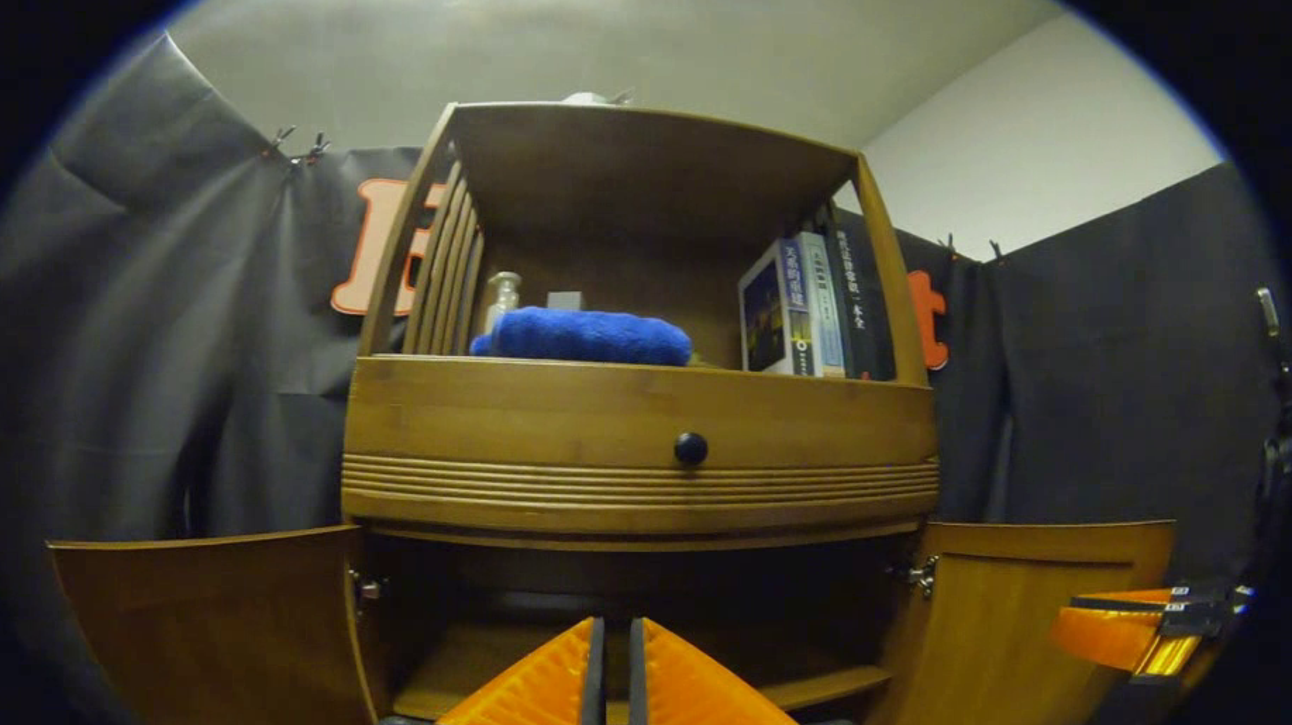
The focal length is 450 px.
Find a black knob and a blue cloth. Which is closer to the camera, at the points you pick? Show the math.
Black knob: at (692, 445), depth: about 32.4 cm
Blue cloth: at (599, 337), depth: about 37.2 cm
Depths: 32.4 < 37.2
Answer: black knob
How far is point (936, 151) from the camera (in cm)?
106.4
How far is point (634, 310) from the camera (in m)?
0.724
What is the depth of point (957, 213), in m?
1.012
